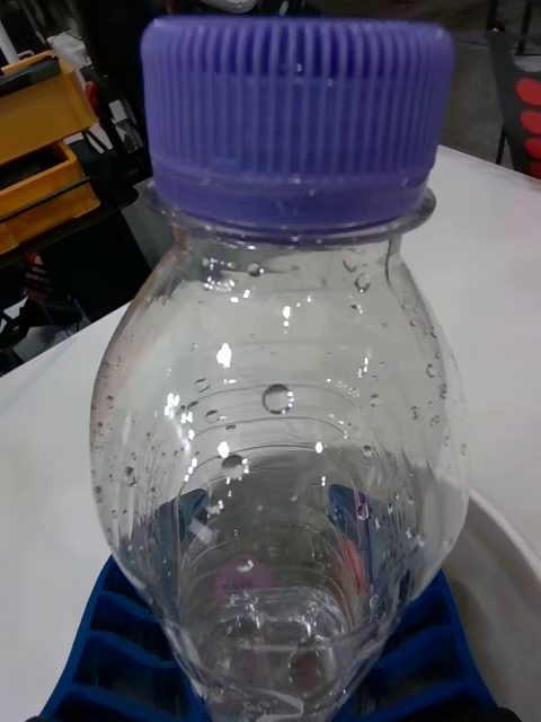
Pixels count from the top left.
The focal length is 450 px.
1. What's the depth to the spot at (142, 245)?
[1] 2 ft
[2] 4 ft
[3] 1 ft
2
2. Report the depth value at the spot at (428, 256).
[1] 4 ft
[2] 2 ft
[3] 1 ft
2
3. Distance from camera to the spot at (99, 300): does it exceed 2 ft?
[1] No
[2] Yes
2
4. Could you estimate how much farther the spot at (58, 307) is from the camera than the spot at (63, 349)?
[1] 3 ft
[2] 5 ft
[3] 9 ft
1
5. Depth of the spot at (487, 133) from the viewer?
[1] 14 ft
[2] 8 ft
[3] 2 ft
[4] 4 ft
2
